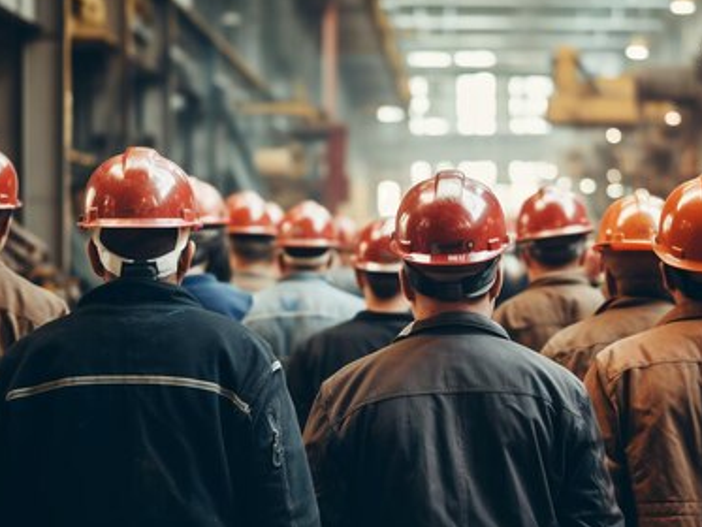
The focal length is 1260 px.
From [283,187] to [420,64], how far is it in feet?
80.1

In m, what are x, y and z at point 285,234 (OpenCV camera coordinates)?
(-0.38, -0.17, 7.25)

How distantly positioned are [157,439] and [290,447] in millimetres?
309

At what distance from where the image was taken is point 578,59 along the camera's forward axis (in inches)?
940

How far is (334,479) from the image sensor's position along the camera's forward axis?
316 centimetres

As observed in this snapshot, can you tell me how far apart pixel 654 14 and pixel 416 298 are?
40420 mm

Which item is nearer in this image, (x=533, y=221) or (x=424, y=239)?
(x=424, y=239)

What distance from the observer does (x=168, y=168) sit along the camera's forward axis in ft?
11.4

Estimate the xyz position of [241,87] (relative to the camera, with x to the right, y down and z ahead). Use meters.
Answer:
(-2.18, -3.52, 25.42)

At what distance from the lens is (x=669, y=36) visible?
42.5 m

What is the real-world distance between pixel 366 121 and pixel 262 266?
39.1 meters

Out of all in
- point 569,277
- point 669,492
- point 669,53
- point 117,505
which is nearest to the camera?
point 117,505

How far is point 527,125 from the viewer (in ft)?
159

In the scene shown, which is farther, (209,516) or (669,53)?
(669,53)

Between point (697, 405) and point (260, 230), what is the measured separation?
181 inches

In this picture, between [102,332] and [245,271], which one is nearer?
[102,332]

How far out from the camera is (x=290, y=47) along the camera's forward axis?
100 feet

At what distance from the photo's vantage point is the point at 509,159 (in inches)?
1905

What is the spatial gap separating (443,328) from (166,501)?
0.80 meters

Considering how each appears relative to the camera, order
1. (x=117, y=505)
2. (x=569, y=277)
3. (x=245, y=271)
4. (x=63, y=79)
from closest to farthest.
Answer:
(x=117, y=505) < (x=569, y=277) < (x=245, y=271) < (x=63, y=79)

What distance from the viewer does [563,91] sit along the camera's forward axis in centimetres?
2368

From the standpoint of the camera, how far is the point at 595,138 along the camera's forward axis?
115ft

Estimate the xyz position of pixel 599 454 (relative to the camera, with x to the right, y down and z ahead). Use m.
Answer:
(0.62, 0.48, 3.14)
